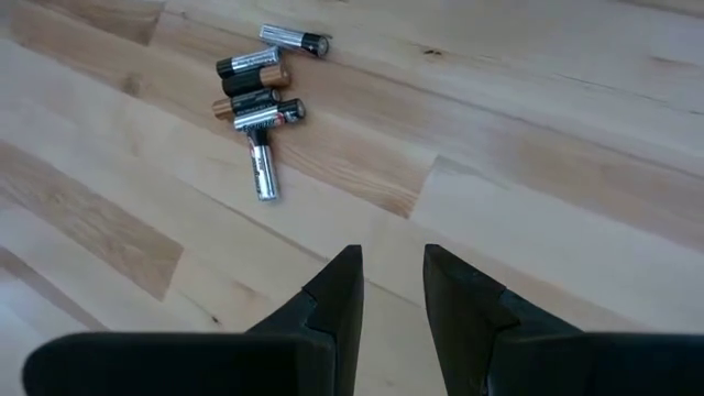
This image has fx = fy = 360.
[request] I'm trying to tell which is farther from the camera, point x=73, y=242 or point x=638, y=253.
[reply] point x=73, y=242
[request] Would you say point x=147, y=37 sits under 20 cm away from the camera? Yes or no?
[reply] No.
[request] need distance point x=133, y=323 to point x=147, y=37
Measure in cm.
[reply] 23.6
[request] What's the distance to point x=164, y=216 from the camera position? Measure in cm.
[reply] 27.6
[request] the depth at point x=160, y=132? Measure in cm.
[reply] 28.6
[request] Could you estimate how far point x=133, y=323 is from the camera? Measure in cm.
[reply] 27.6
